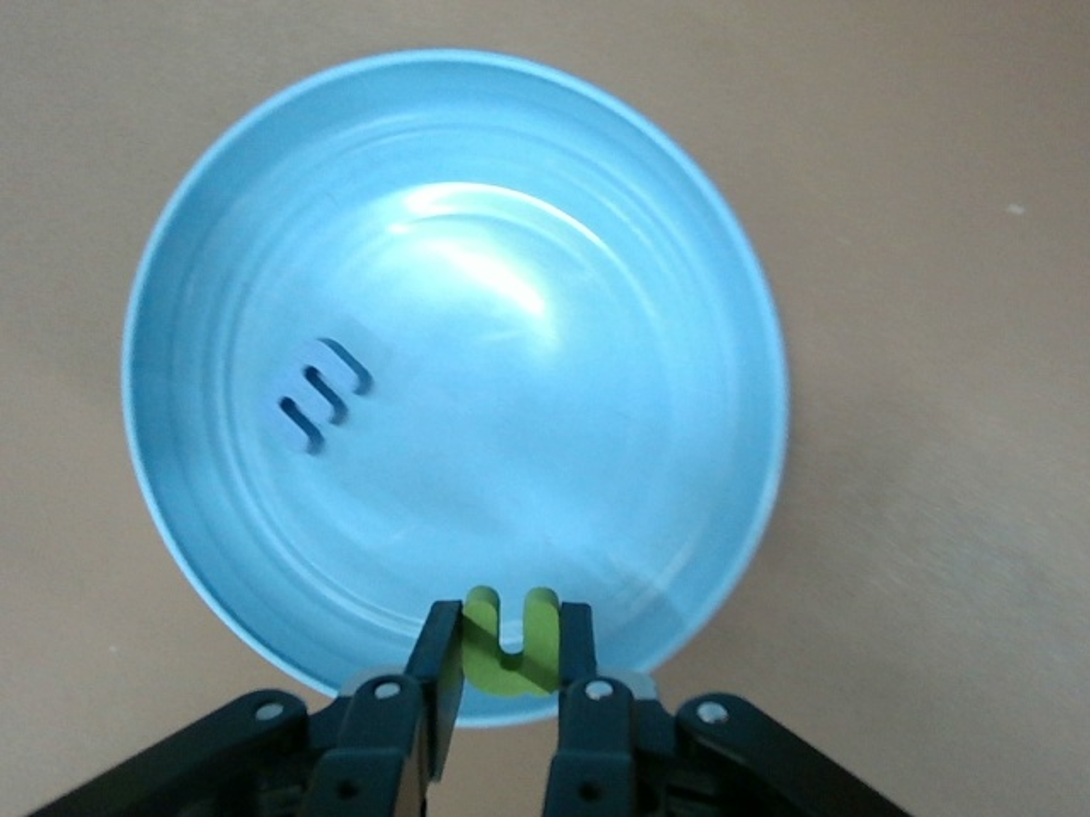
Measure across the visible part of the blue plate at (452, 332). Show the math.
Real span ≈ 19.6 cm
Opposite edges: (123, 389), (780, 343)
Span in the image = √((780 − 123)² + (389 − 343)²) = 659 px
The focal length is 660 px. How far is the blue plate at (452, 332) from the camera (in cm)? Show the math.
Distance = focal length × real span / span in the image = 660 × 19.6 / 659 = 19.6 cm
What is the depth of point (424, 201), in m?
0.205
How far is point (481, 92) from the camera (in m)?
0.184
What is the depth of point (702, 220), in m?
0.180
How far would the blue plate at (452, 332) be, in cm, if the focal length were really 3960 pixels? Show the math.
Distance = focal length × real span / span in the image = 3960 × 19.6 / 659 = 117.8 cm
